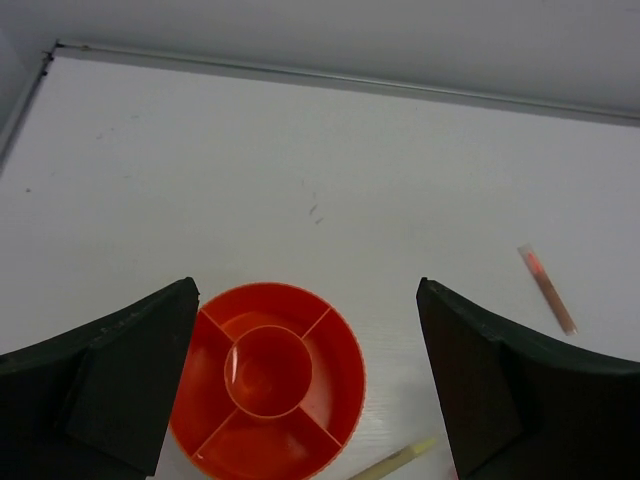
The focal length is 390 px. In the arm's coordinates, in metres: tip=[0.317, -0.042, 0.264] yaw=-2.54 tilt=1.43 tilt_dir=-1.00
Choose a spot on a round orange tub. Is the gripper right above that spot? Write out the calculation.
Round orange tub: pixel (270, 399)
Where the gripper would land: (271, 397)
Error right in the picture ≈ 0.000 m
Error up in the picture ≈ -0.001 m
Picture right, in the arm's axes = (cos(yaw), sin(yaw)) = (cos(-2.54), sin(-2.54)) = (-0.824, -0.566)
Picture up, in the arm's axes = (-sin(yaw), cos(yaw)) = (0.566, -0.824)
Move = error right * picture right + error up * picture up = 0.000 * (-0.824, -0.566) + (-0.001) * (0.566, -0.824) = (-0.001, 0.001) m
Goal = tip + move = (0.317, -0.042) + (-0.001, 0.001) = (0.316, -0.041) m
Distance to move = sqrt((-0.001)^2 + 0.001^2) = 0.001 m
Lined up (within 0.02 m)? 0.001 < 0.02, so yes
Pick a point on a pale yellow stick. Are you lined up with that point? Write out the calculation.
Pale yellow stick: pixel (398, 459)
Where the gripper would land: (271, 397)
Error right in the picture ≈ 0.121 m
Error up in the picture ≈ -0.047 m
Picture right, in the arm's axes = (cos(yaw), sin(yaw)) = (cos(-2.54), sin(-2.54)) = (-0.824, -0.566)
Picture up, in the arm's axes = (-sin(yaw), cos(yaw)) = (0.566, -0.824)
Move = error right * picture right + error up * picture up = 0.121 * (-0.824, -0.566) + (-0.047) * (0.566, -0.824) = (-0.126, -0.030) m
Goal = tip + move = (0.317, -0.042) + (-0.126, -0.030) = (0.191, -0.072) m
Distance to move = sqrt((-0.126)^2 + (-0.030)^2) = 0.130 m
Lined up (within 0.02 m)? 0.130 >= 0.02, so no
